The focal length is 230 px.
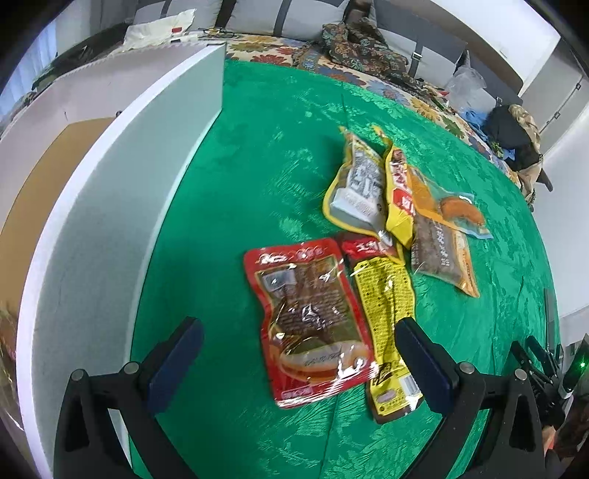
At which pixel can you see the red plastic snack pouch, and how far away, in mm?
(307, 317), 151 mm

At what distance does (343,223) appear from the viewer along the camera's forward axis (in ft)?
0.549

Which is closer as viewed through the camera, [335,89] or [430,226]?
[430,226]

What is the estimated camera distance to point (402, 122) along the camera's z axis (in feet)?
1.098

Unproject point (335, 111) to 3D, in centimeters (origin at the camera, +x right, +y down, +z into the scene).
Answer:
(5.7, -21.4, 29.0)

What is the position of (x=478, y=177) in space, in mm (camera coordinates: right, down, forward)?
(380, -161, 345)

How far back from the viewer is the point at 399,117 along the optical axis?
343mm

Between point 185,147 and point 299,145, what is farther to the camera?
point 299,145

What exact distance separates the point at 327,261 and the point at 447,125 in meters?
0.868

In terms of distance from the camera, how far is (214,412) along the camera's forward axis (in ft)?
0.386

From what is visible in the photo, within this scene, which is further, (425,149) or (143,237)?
(425,149)

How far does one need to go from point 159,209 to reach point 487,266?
15.44 inches

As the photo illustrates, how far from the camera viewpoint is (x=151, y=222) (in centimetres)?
14.7

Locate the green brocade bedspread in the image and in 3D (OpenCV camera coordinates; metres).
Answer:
[258,166], at (-0.038, -0.085, 0.208)

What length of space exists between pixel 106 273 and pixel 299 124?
0.853ft

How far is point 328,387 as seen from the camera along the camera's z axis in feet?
0.433

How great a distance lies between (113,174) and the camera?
0.273 ft

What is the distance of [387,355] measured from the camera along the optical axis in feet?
0.490

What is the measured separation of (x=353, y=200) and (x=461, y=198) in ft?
0.679
